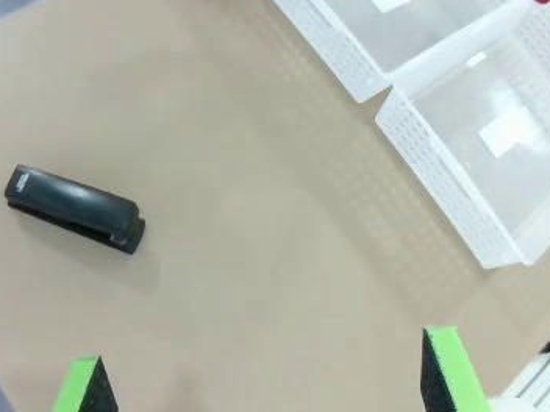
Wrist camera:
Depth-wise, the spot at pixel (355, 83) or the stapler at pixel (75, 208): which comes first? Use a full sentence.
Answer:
Of the two, the spot at pixel (355, 83) and the stapler at pixel (75, 208), the one nearest the camera is the stapler at pixel (75, 208).
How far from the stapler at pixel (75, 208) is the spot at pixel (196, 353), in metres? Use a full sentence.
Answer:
Between the spot at pixel (196, 353) and the stapler at pixel (75, 208), the distance is 0.157m.
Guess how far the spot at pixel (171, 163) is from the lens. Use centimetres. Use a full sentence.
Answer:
From where the picture was taken, the spot at pixel (171, 163) is about 50.8cm away.
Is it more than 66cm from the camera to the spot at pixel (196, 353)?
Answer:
No.
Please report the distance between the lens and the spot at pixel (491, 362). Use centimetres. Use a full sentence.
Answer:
The z-distance from the camera to the spot at pixel (491, 362) is 52.8cm.
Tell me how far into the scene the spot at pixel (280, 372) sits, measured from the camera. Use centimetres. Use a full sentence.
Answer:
In camera coordinates, the spot at pixel (280, 372) has a depth of 47.6cm.
